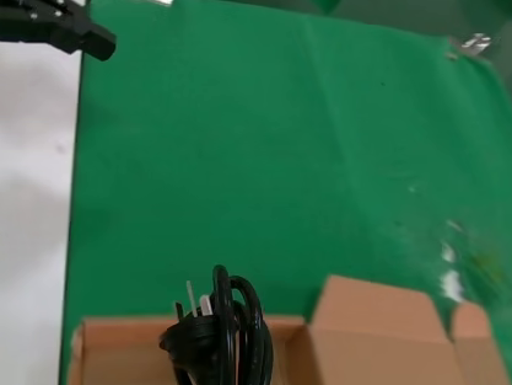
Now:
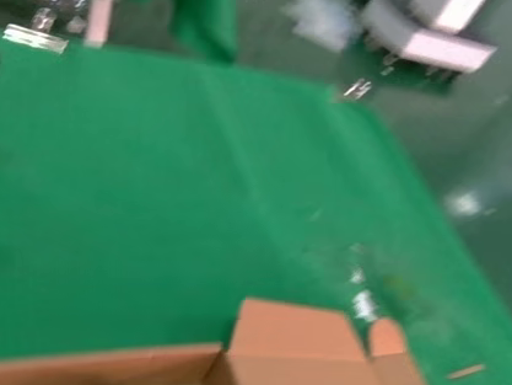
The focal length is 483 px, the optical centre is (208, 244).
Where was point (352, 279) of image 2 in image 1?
[443, 257]
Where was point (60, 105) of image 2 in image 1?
[165, 65]
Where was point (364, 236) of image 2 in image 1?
[461, 212]
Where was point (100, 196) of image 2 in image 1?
[198, 160]
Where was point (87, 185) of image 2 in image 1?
[187, 149]
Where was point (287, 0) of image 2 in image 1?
out of view
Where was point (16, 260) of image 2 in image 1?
[122, 221]
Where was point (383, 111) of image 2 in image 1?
[507, 49]
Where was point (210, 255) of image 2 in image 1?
[300, 224]
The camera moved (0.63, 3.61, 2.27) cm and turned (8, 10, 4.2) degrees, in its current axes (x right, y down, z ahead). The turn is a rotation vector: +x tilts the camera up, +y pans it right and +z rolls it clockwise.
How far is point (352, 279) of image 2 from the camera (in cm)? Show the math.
Same point in image 1: (443, 257)
Lens distortion: small
With the camera's turn undone = (443, 257) rotated by (-8, -10, -4.2) degrees = (351, 309)
Parallax in y = 309 - 279 = 30 px
Pixels from centre = 309 - 244 = 65 px
Depth = (focal length × move down - pixels from centre × move ahead) / parallax = (483 × 3.61 - 65 × 2.27) / 30 = (1743.63 - 147.55) / 30 = 1596.08 / 30 = 53.2 cm
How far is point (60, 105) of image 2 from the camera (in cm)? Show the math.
Same point in image 1: (165, 65)
Lens distortion: small
With the camera's turn undone = (165, 65) rotated by (-8, -10, -4.2) degrees = (71, 141)
Parallax in y = 141 - 105 = 36 px
Pixels from centre = 141 - 244 = -103 px
Depth = (focal length × move down - pixels from centre × move ahead) / parallax = (483 × 3.61 - (-103) × 2.27) / 36 = (1743.63 - (-233.81)) / 36 = 1977.44 / 36 = 54.9 cm
